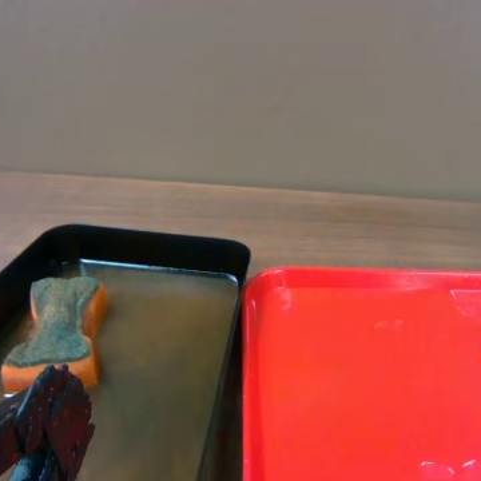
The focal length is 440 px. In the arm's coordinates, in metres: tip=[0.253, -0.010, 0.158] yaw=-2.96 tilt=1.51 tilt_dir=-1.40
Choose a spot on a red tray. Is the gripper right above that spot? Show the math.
Red tray: at (406, 349)
Going straight down, the gripper lands: below the image
Error right in the image ≈ 0.109 m
Error up in the image ≈ 0.200 m
Image right, in the arm's axes = (cos(yaw), sin(yaw)) = (cos(-2.96), sin(-2.96)) = (-0.984, -0.181)
Image up, in the arm's axes = (-sin(yaw), cos(yaw)) = (0.181, -0.984)
Move = error right * image right + error up * image up = 0.109 * (-0.984, -0.181) + 0.200 * (0.181, -0.984) = (-0.071, -0.217) m
New position = tip + move = (0.253, -0.010) + (-0.071, -0.217) = (0.182, -0.227) m
Distance to move = sqrt((-0.071)^2 + (-0.217)^2) = 0.228 m
Lined up (within 0.02 m)? 0.228 >= 0.02, so no
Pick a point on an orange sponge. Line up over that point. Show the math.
Orange sponge: at (60, 328)
Going straight down, the gripper lands: below the image
Error right in the image ≈ -0.148 m
Error up in the image ≈ 0.161 m
Image right, in the arm's axes = (cos(yaw), sin(yaw)) = (cos(-2.96), sin(-2.96)) = (-0.984, -0.181)
Image up, in the arm's axes = (-sin(yaw), cos(yaw)) = (0.181, -0.984)
Move = error right * image right + error up * image up = -0.148 * (-0.984, -0.181) + 0.161 * (0.181, -0.984) = (0.175, -0.132) m
New position = tip + move = (0.253, -0.010) + (0.175, -0.132) = (0.428, -0.142) m
Distance to move = sqrt(0.175^2 + (-0.132)^2) = 0.219 m
Lined up to begin with (within 0.02 m)? 0.219 >= 0.02, so no
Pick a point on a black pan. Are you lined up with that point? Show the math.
Black pan: at (207, 261)
Going straight down, the gripper lands: below the image
Error right in the image ≈ -0.069 m
Error up in the image ≈ 0.280 m
Image right, in the arm's axes = (cos(yaw), sin(yaw)) = (cos(-2.96), sin(-2.96)) = (-0.984, -0.181)
Image up, in the arm's axes = (-sin(yaw), cos(yaw)) = (0.181, -0.984)
Move = error right * image right + error up * image up = -0.069 * (-0.984, -0.181) + 0.280 * (0.181, -0.984) = (0.119, -0.263) m
New position = tip + move = (0.253, -0.010) + (0.119, -0.263) = (0.372, -0.273) m
Distance to move = sqrt(0.119^2 + (-0.263)^2) = 0.289 m
Lined up (within 0.02 m)? 0.289 >= 0.02, so no
